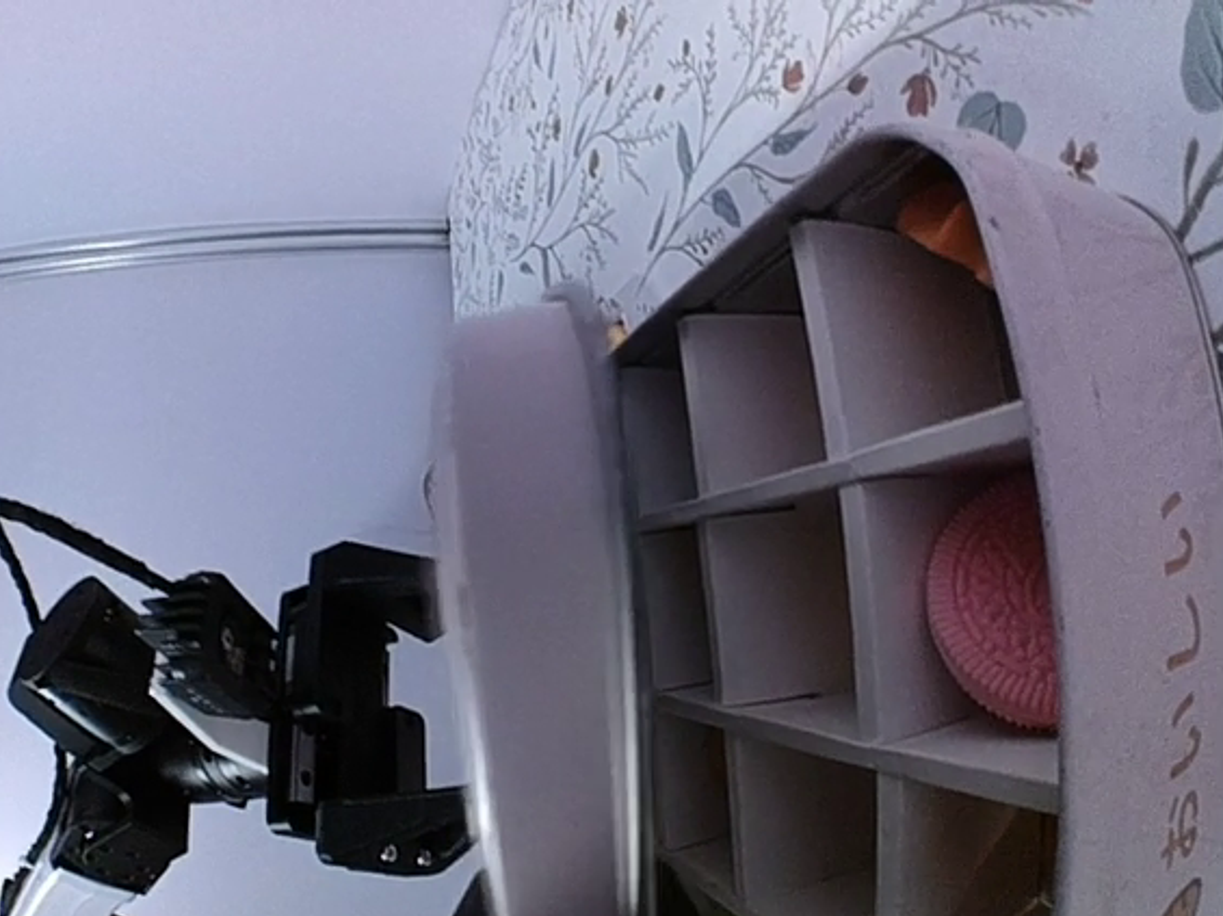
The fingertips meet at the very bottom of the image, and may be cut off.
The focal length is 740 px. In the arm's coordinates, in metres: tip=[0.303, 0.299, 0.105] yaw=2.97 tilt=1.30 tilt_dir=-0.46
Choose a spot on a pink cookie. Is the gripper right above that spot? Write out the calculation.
Pink cookie: at (992, 603)
Going straight down, the gripper lands at: (863, 815)
Gap right in the image ≈ 0.011 m
Gap up in the image ≈ 0.037 m
Image right, in the arm's axes = (cos(yaw), sin(yaw)) = (cos(2.97), sin(2.97)) = (-0.985, 0.171)
Image up, in the arm's axes = (-sin(yaw), cos(yaw)) = (-0.171, -0.985)
Move = gap right * image right + gap up * image up = 0.011 * (-0.985, 0.171) + 0.037 * (-0.171, -0.985) = (-0.017, -0.035) m
Goal = tip + move = (0.303, 0.299) + (-0.017, -0.035) = (0.286, 0.264) m
Length of the move = sqrt((-0.017)^2 + (-0.035)^2) = 0.039 m
Lined up (within 0.02 m)? 0.039 >= 0.02, so no
